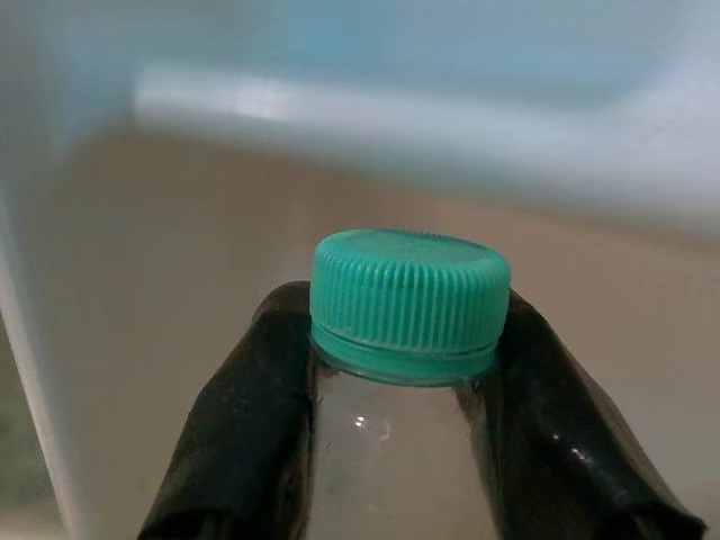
- depth from camera for pixel (531, 339)
I need it in cm. Round it.
- 7 cm
- How far does the camera sit from pixel (367, 309)? I need it in cm. Round it.
- 6 cm
- What's the spatial distance between pixel (459, 282) and pixel (538, 335)? I need it in cm. Round it.
- 2 cm
- How far from the camera would you say pixel (459, 282) is? I need it in cm. Round it.
- 6 cm
- Depth to pixel (367, 343), please. I need it in cm. Round it.
- 6 cm
- Let me check the distance from pixel (268, 356) to pixel (531, 339). I need it in cm. Round it.
- 4 cm
